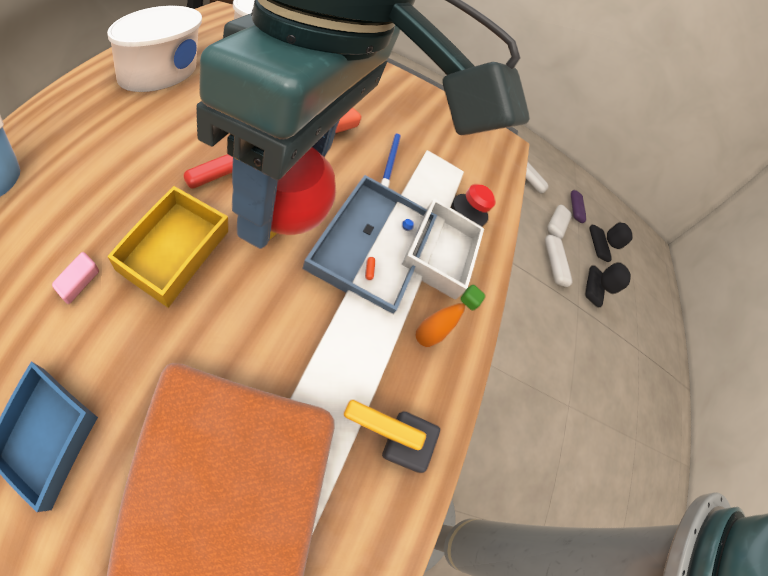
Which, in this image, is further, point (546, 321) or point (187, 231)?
point (546, 321)

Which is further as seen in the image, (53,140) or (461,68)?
(53,140)

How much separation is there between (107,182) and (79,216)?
2.30 inches

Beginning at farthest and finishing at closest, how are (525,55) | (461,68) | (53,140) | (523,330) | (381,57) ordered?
(525,55), (523,330), (53,140), (381,57), (461,68)

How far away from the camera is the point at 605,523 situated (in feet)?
3.68

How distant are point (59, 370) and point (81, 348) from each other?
3.4 centimetres

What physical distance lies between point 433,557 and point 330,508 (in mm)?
865

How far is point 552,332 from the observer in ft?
4.90

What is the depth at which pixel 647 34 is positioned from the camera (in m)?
1.46

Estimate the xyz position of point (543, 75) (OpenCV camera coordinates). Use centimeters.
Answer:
(111.5, -148.5, 204.0)

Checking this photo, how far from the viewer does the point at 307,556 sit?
0.747 feet

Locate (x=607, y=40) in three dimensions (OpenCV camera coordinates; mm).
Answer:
(1461, -1618, 1637)

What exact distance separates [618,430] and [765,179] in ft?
7.76

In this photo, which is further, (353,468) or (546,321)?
(546,321)

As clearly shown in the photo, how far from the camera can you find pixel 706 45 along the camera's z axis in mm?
1270

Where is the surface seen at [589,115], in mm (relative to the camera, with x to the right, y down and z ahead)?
(1492, -1253, 2109)

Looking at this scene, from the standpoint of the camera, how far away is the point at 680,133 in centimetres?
183.1

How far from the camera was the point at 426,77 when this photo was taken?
2202 mm

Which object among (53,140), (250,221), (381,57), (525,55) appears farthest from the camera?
(525,55)

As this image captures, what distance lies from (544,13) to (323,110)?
253.6 cm

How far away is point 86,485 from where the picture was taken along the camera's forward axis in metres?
0.21

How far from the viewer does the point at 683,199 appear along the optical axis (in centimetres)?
218.3

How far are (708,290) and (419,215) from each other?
2788 mm
